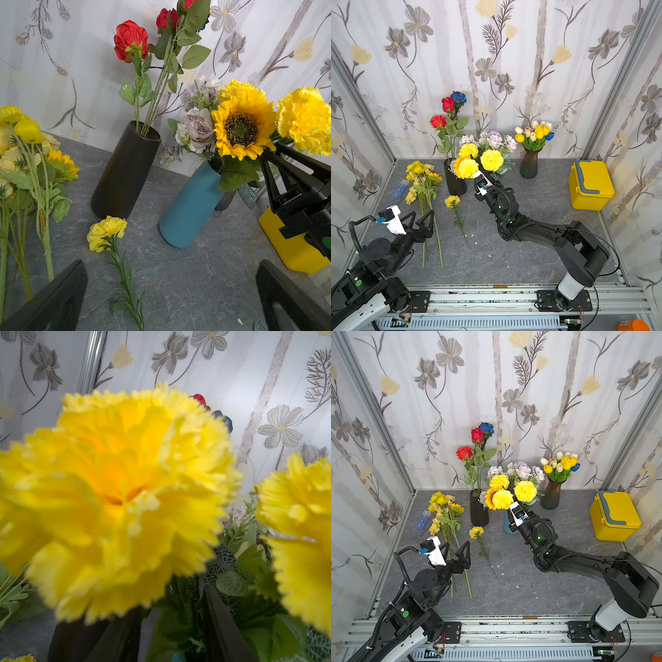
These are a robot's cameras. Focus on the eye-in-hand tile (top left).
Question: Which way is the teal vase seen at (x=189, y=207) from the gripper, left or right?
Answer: right

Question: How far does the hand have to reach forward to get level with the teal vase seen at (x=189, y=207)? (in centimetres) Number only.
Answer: 26.1

